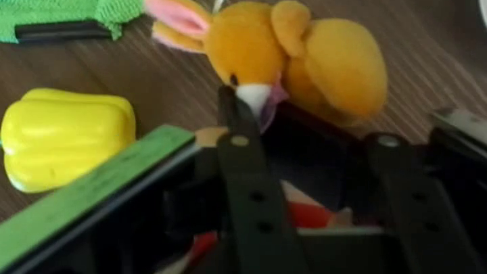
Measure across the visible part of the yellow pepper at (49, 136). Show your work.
Real size ≈ 5.8 cm
Opposite edges: (4, 162), (118, 97)
Apparent size = √((118 − 4)² + (162 − 97)²) = 131 px
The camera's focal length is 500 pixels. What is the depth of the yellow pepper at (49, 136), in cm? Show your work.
Distance = focal length × real size / apparent size = 500 × 5.8 / 131 = 22.1 cm
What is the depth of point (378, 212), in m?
0.096
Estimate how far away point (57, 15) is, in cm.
25.0
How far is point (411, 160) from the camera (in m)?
0.116
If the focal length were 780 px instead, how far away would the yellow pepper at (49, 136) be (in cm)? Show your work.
Distance = focal length × real size / apparent size = 780 × 5.8 / 131 = 34.5 cm
